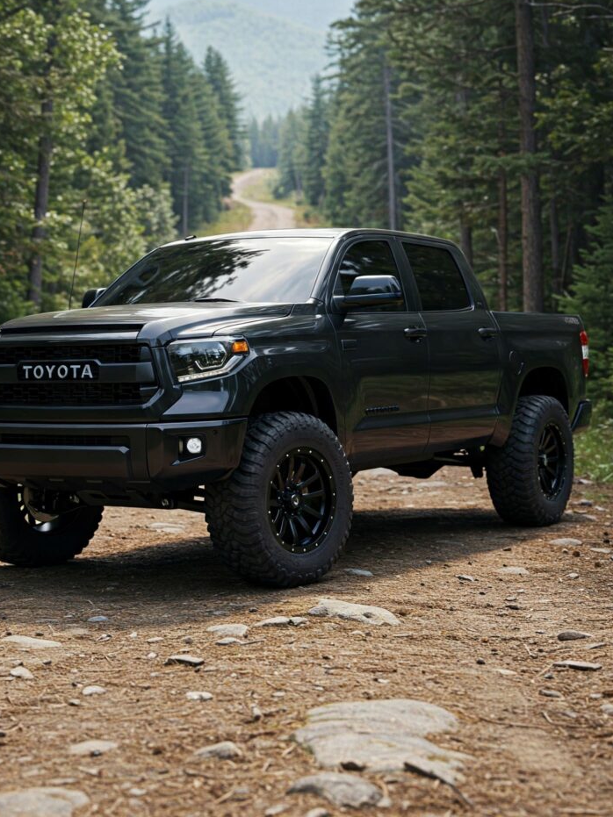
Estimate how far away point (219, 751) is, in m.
3.775
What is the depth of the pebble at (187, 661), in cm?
497.3
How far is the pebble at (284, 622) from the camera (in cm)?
563.3
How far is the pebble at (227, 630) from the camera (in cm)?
550.4
